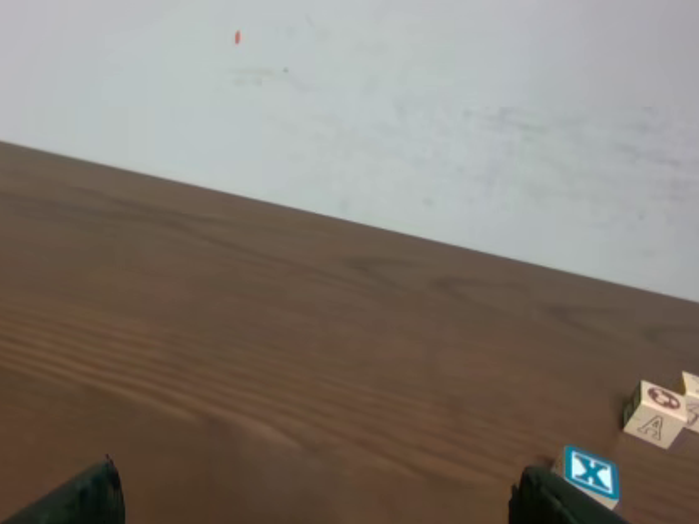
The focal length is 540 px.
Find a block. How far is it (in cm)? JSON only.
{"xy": [654, 411], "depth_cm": 36.7}
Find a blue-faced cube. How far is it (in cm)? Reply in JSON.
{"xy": [591, 473], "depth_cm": 30.1}
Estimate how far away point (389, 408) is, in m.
0.368
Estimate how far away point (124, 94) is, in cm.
59.8
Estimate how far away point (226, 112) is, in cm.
58.4
